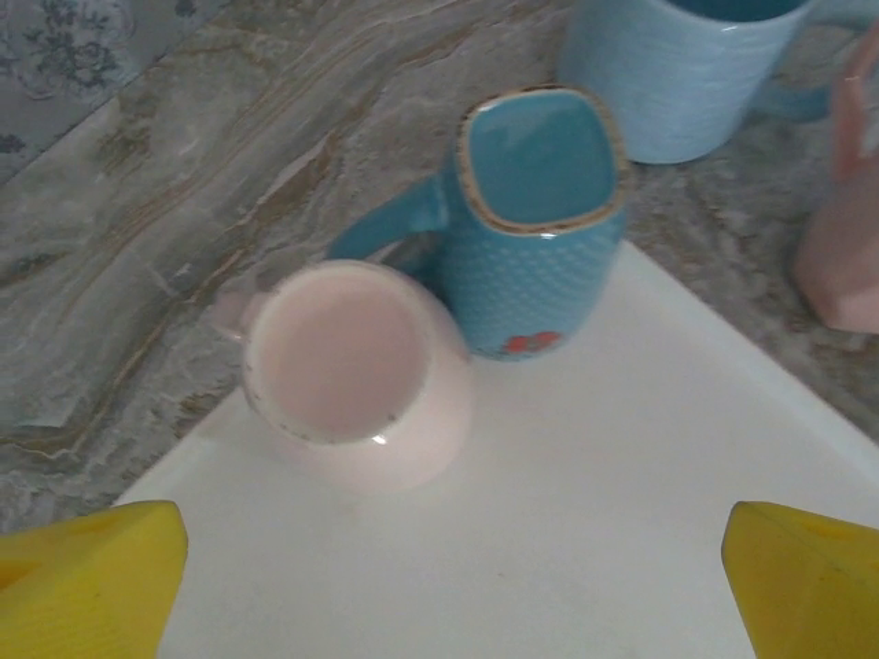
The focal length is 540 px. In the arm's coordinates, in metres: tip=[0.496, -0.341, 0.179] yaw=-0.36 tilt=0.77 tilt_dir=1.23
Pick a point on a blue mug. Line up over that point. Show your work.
Blue mug: at (536, 220)
Going straight down, the gripper lands at: (460, 518)
Offset right in the picture ≈ 0.024 m
Offset up in the picture ≈ 0.083 m
Picture right, in the arm's axes = (cos(yaw), sin(yaw)) = (cos(-0.36), sin(-0.36)) = (0.936, -0.352)
Picture up, in the arm's axes = (-sin(yaw), cos(yaw)) = (0.352, 0.936)
Move = offset right × picture right + offset up × picture up = 0.024 × (0.936, -0.352) + 0.083 × (0.352, 0.936) = (0.052, 0.069) m
Target = tip + move = (0.496, -0.341) + (0.052, 0.069) = (0.548, -0.272) m
Length of the move = √(0.052² + 0.069²) = 0.086 m
Lined up before moving (within 0.02 m)? 0.086 ≥ 0.02, so no
